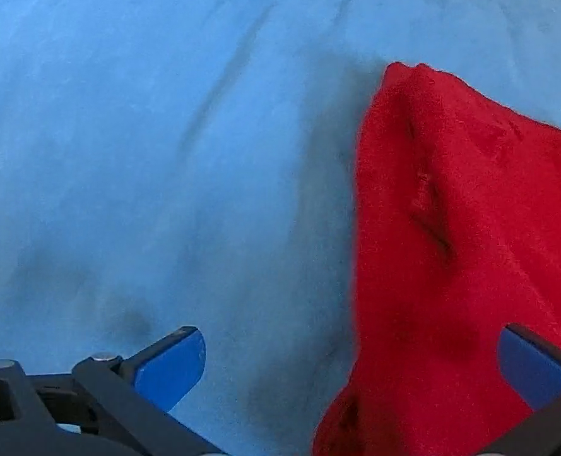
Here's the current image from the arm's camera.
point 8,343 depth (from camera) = 149 millimetres
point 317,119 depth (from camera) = 257 millimetres
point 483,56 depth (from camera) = 364 millimetres
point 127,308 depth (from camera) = 171 millimetres
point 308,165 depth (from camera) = 236 millimetres
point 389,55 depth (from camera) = 316 millimetres
